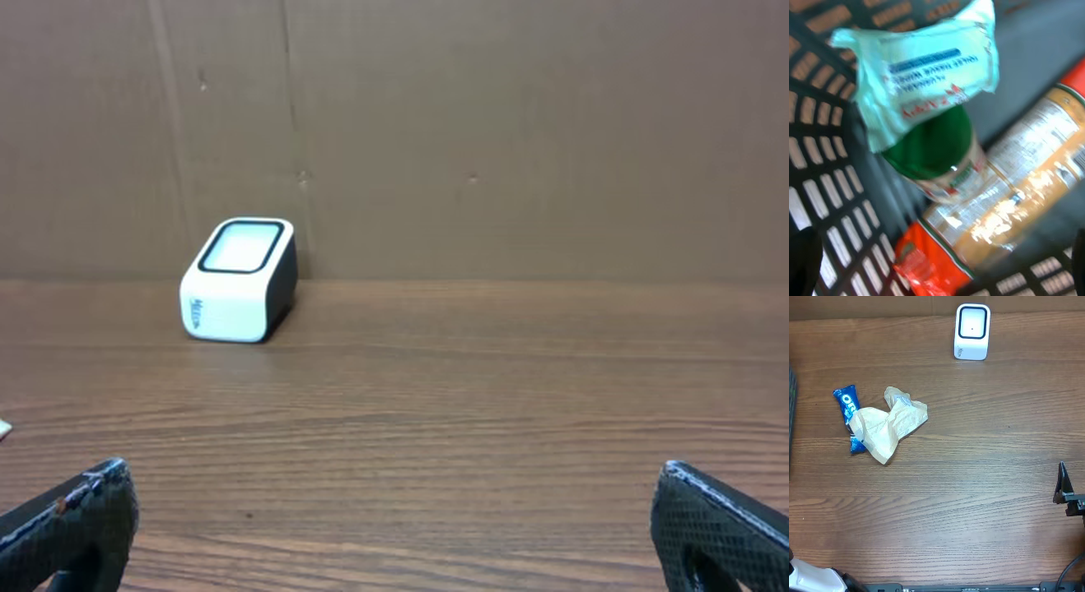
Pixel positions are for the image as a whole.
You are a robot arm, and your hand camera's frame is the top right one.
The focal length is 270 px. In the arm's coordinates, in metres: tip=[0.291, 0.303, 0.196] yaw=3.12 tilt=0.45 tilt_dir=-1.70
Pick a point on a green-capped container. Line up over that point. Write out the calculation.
Green-capped container: pixel (929, 148)
Going straight down, the gripper lands at: (934, 192)
Error right in the picture ~ -0.005 m
Error up in the picture ~ 0.033 m
Picture right, in the arm's axes = (cos(yaw), sin(yaw)) = (cos(3.12), sin(3.12)) = (-1.000, 0.022)
Picture up, in the arm's axes = (-sin(yaw), cos(yaw)) = (-0.022, -1.000)
Move = error right * picture right + error up * picture up = -0.005 * (-1.000, 0.022) + 0.033 * (-0.022, -1.000) = (0.004, -0.033) m
Goal = tip + move = (0.291, 0.303) + (0.004, -0.033) = (0.295, 0.270) m
Length of the move = sqrt(0.004**2 + (-0.033)**2) = 0.033 m
Already lined up (within 0.02 m)? 0.033 >= 0.02, so no
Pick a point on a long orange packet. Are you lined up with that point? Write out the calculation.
Long orange packet: pixel (1025, 189)
Going straight down, the gripper lands at: (934, 192)
Error right in the picture ~ 0.082 m
Error up in the picture ~ -0.003 m
Picture right, in the arm's axes = (cos(yaw), sin(yaw)) = (cos(3.12), sin(3.12)) = (-1.000, 0.022)
Picture up, in the arm's axes = (-sin(yaw), cos(yaw)) = (-0.022, -1.000)
Move = error right * picture right + error up * picture up = 0.082 * (-1.000, 0.022) + (-0.003) * (-0.022, -1.000) = (-0.082, 0.005) m
Goal = tip + move = (0.291, 0.303) + (-0.082, 0.005) = (0.209, 0.308) m
Length of the move = sqrt((-0.082)**2 + 0.005**2) = 0.082 m
Lined up (within 0.02 m)? 0.082 >= 0.02, so no
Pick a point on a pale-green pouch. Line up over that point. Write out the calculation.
Pale-green pouch: pixel (925, 74)
Going straight down, the gripper lands at: (934, 192)
Error right in the picture ~ -0.008 m
Error up in the picture ~ 0.080 m
Picture right, in the arm's axes = (cos(yaw), sin(yaw)) = (cos(3.12), sin(3.12)) = (-1.000, 0.022)
Picture up, in the arm's axes = (-sin(yaw), cos(yaw)) = (-0.022, -1.000)
Move = error right * picture right + error up * picture up = -0.008 * (-1.000, 0.022) + 0.080 * (-0.022, -1.000) = (0.006, -0.080) m
Goal = tip + move = (0.291, 0.303) + (0.006, -0.080) = (0.297, 0.223) m
Length of the move = sqrt(0.006**2 + (-0.080)**2) = 0.080 m
Already lined up (within 0.02 m)? 0.080 >= 0.02, so no
